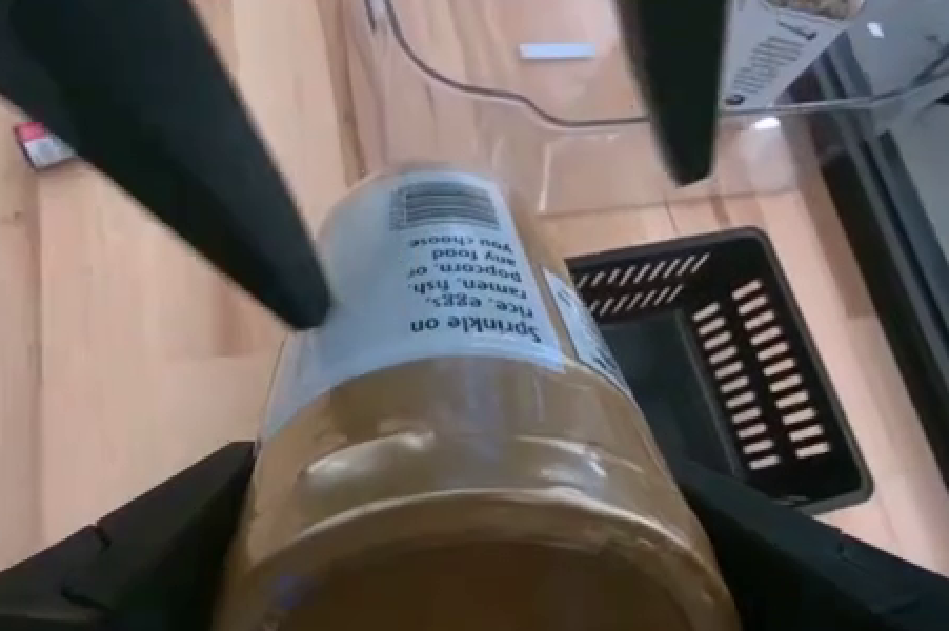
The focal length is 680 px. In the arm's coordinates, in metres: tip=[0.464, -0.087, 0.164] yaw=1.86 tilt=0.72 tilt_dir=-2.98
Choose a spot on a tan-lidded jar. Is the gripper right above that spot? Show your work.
Tan-lidded jar: pixel (474, 583)
Where the gripper would land: (459, 468)
Error right in the picture ≈ -0.006 m, after correcting for the viewing angle (in raw pixels, the point is right of the landing spot)
Error up in the picture ≈ -0.018 m
Picture right, in the arm's axes = (cos(yaw), sin(yaw)) = (cos(1.86), sin(1.86)) = (-0.285, 0.958)
Picture up, in the arm's axes = (-sin(yaw), cos(yaw)) = (-0.958, -0.285)
Move = error right * picture right + error up * picture up = -0.006 * (-0.285, 0.958) + (-0.018) * (-0.958, -0.285) = (0.019, -0.001) m
Goal = tip + move = (0.464, -0.087) + (0.019, -0.001) = (0.483, -0.088) m
Length of the move = sqrt(0.019^2 + (-0.001)^2) = 0.019 m
Lined up (within 0.02 m)? 0.019 < 0.02, so yes
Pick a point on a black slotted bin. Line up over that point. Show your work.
Black slotted bin: pixel (689, 299)
Where the gripper would land: (459, 468)
Error right in the picture ≈ 0.140 m
Error up in the picture ≈ 0.107 m
Picture right, in the arm's axes = (cos(yaw), sin(yaw)) = (cos(1.86), sin(1.86)) = (-0.285, 0.958)
Picture up, in the arm's axes = (-sin(yaw), cos(yaw)) = (-0.958, -0.285)
Move = error right * picture right + error up * picture up = 0.140 * (-0.285, 0.958) + 0.107 * (-0.958, -0.285) = (-0.142, 0.104) m
Goal = tip + move = (0.464, -0.087) + (-0.142, 0.104) = (0.322, 0.017) m
Length of the move = sqrt((-0.142)^2 + 0.104^2) = 0.176 m
Lined up already (within 0.02 m)? 0.176 >= 0.02, so no
